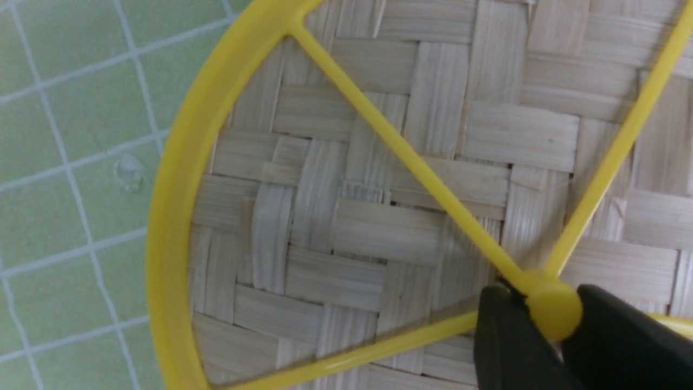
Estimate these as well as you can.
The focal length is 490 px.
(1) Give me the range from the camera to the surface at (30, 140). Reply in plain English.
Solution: Its depth is about 9.2 inches.
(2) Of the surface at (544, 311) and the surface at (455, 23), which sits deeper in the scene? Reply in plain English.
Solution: Farther: the surface at (455, 23)
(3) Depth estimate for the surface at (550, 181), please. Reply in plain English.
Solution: It's roughly 5.0 inches from the lens.
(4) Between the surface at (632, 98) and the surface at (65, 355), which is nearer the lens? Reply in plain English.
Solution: The surface at (632, 98) is in front.
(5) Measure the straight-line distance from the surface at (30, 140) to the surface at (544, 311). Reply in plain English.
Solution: Approximately 9.4 inches.
